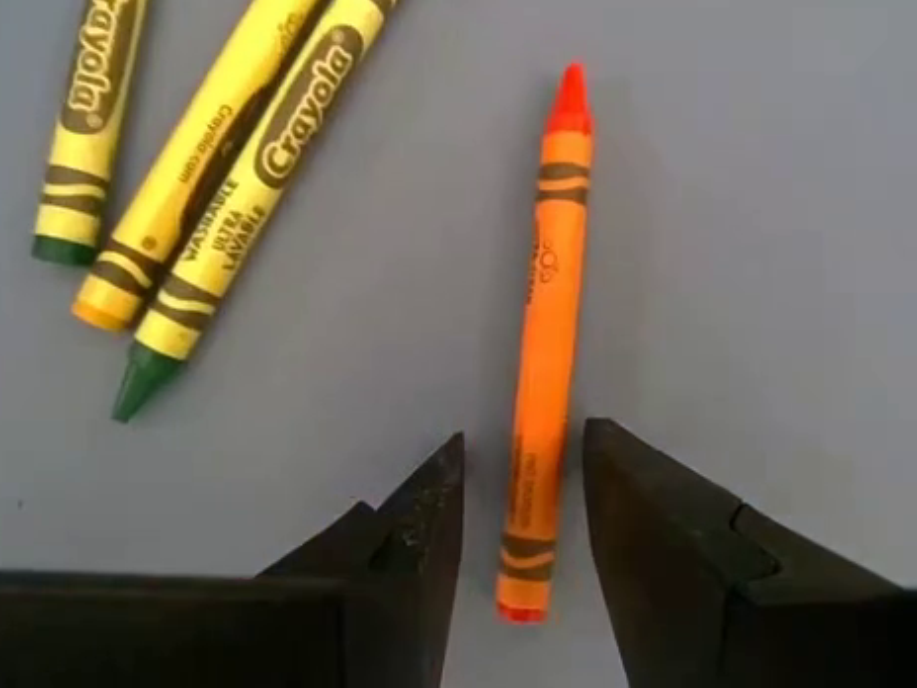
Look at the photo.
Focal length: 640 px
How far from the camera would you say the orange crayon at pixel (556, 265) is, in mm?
102 mm from the camera.
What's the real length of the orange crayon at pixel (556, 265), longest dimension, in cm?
Around 9.1 cm, longest side.
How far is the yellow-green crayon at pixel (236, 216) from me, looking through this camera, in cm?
Approximately 10.1 cm.
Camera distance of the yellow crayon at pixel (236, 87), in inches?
That's 4.0 in.
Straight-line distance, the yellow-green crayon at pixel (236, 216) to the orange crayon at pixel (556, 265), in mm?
51 mm
